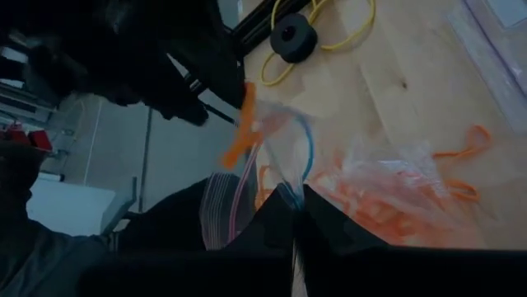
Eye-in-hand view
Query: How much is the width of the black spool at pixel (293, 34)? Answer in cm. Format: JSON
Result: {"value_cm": 7.3}
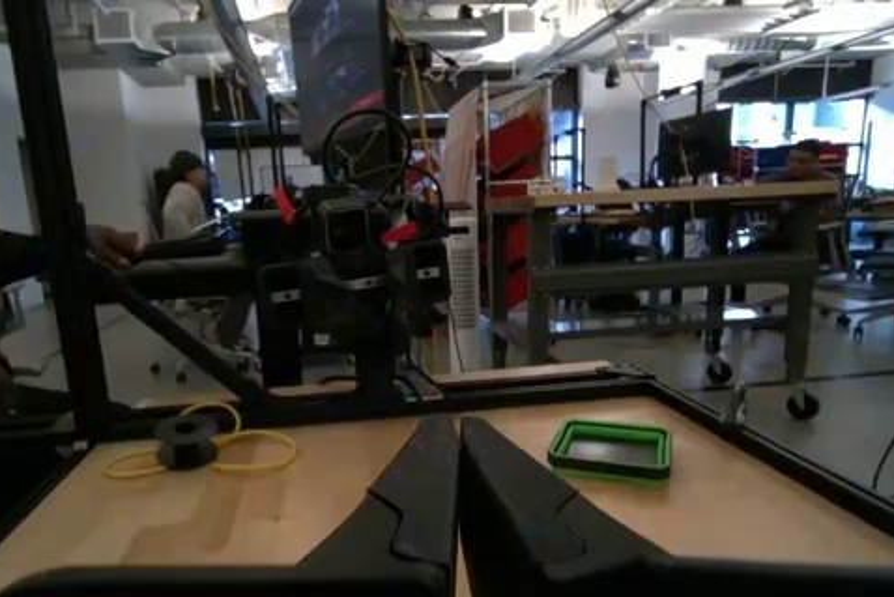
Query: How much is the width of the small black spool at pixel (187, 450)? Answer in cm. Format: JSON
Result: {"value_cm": 5.4}
